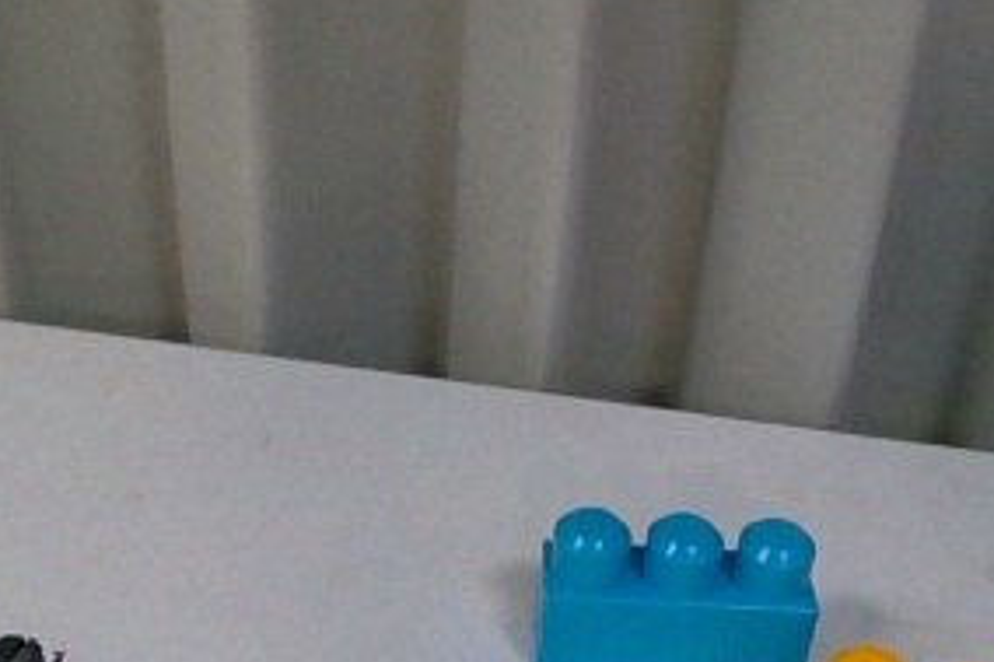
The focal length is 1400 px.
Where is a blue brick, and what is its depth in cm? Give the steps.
Position in the image: (673, 611)
Edges: (544, 591), (816, 607)
Span in the image = √((816 − 544)² + (607 − 591)²) = 272 px
Physical span ≈ 9.5 cm
Distance = focal length × physical span ÷ span in the image = 1400 × 9.5 ÷ 272 = 48.9 cm
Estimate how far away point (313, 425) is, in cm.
64.2
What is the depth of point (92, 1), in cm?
68.9
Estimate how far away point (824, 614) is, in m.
0.548
